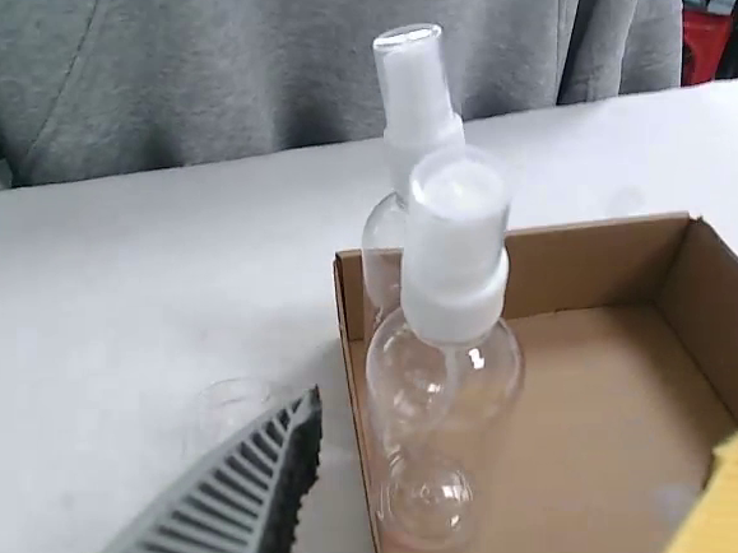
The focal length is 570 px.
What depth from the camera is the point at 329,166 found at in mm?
361

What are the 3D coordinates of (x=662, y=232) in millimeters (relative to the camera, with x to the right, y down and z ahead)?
(121, -18, 240)

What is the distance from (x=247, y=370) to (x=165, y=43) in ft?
0.603

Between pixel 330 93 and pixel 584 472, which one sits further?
pixel 330 93

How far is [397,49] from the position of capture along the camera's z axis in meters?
0.143

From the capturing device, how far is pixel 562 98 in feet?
1.397

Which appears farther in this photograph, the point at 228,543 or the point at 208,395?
the point at 208,395

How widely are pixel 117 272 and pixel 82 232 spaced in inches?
1.64

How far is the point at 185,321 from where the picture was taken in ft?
0.886

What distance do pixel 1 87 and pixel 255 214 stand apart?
6.09 inches

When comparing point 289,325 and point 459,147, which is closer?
point 459,147

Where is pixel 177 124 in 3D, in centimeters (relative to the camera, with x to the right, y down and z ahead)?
(-11.4, -9.1, 34.4)

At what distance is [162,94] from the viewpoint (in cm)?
33.1

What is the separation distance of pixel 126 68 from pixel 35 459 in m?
0.208

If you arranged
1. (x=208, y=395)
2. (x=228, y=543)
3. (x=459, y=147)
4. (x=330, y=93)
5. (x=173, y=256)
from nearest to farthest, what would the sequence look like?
(x=228, y=543) < (x=459, y=147) < (x=208, y=395) < (x=173, y=256) < (x=330, y=93)

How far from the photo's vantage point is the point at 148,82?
1.064 ft

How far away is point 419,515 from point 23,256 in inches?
9.49

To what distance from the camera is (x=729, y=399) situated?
0.767 ft

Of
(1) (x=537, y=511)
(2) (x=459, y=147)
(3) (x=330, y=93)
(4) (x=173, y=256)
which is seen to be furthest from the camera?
(3) (x=330, y=93)

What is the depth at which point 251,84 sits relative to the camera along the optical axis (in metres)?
0.337

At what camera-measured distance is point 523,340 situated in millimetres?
257

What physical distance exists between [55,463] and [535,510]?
18.1cm

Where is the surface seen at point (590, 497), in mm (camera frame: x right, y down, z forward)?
(80, 80, 209)
